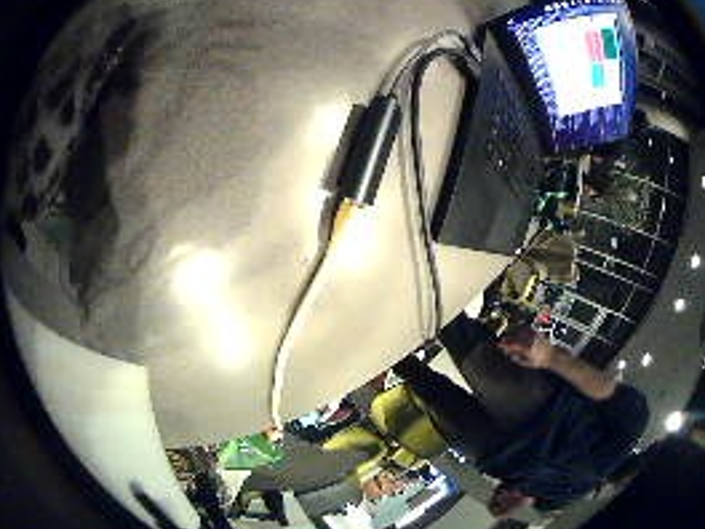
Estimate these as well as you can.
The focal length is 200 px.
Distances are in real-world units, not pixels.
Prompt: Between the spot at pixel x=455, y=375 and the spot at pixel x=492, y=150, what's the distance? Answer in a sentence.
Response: The real-world distance between the spot at pixel x=455, y=375 and the spot at pixel x=492, y=150 is approximately 223.3 centimetres.

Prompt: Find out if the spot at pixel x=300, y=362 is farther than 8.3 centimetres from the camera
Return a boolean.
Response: true

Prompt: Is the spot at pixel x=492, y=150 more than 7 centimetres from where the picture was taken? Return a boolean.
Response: true

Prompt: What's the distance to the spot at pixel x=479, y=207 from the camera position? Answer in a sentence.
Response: The spot at pixel x=479, y=207 sits 17.9 centimetres from the camera.

